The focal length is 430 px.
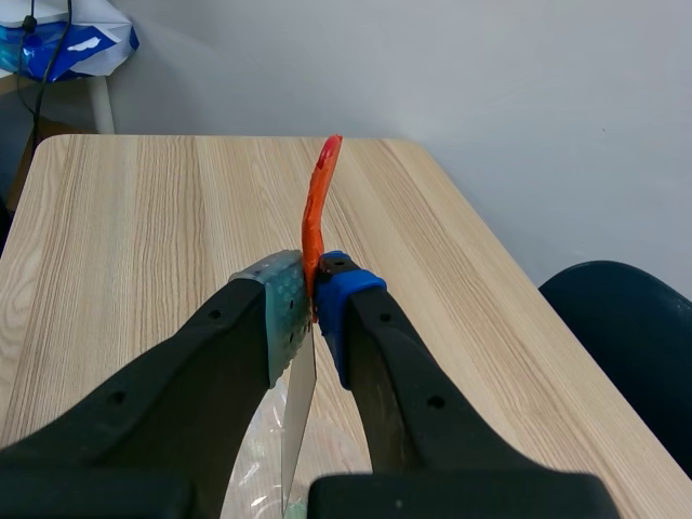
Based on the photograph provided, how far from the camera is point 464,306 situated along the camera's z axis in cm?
49.9

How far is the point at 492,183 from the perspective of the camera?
775 mm

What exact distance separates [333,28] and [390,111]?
0.539 ft

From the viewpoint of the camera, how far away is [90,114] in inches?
35.03

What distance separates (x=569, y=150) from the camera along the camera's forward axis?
699mm

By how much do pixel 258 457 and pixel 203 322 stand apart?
292 millimetres

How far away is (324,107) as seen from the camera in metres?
0.773

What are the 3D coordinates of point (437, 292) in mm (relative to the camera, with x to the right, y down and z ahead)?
(102, 43, 508)

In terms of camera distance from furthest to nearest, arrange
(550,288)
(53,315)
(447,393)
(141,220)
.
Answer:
(550,288)
(141,220)
(53,315)
(447,393)

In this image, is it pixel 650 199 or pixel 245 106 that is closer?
pixel 650 199

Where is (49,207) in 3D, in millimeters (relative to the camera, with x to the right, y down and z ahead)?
(-356, -58, 490)

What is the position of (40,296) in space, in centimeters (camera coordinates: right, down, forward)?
(-30.1, 3.9, 40.4)

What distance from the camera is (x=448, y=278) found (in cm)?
52.9

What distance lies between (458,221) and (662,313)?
271 mm

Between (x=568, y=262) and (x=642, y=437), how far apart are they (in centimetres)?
46.6

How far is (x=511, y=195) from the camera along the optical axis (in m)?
0.777

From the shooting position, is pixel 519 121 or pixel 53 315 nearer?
pixel 53 315

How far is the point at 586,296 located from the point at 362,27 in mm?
521

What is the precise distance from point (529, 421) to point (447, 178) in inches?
16.31

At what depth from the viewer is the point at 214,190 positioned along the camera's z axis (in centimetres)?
56.9

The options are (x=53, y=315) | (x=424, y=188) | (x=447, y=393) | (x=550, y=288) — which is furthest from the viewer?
(x=424, y=188)

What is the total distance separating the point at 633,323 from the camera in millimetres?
478

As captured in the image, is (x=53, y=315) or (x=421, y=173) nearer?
(x=53, y=315)
